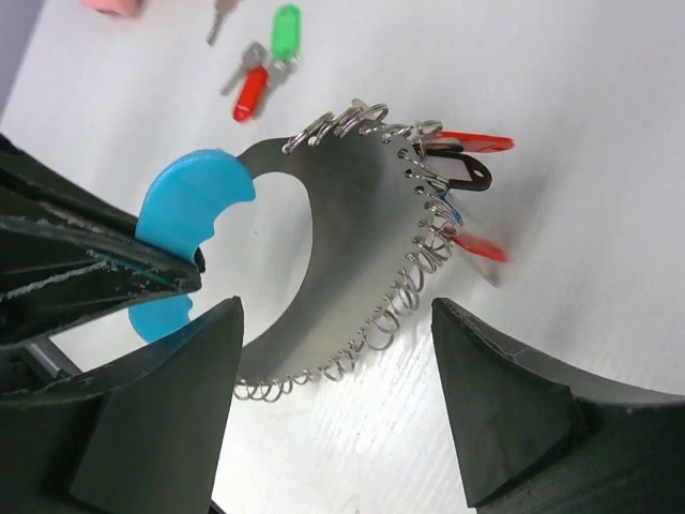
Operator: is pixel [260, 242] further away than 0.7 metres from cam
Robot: no
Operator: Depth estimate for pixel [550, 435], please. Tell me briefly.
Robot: From the viewpoint of this photo, pixel [550, 435] is 0.066 metres away.
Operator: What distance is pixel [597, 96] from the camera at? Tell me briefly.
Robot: Pixel [597, 96] sits 0.226 metres from the camera.
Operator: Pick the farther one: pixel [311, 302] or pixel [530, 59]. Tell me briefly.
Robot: Comparing how far pixel [311, 302] and pixel [530, 59] are from the camera, the farther is pixel [530, 59].
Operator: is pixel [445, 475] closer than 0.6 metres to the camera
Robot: yes
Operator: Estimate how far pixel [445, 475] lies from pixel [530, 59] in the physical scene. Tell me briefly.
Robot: The 3D distance between pixel [530, 59] and pixel [445, 475] comes to 0.246 metres.
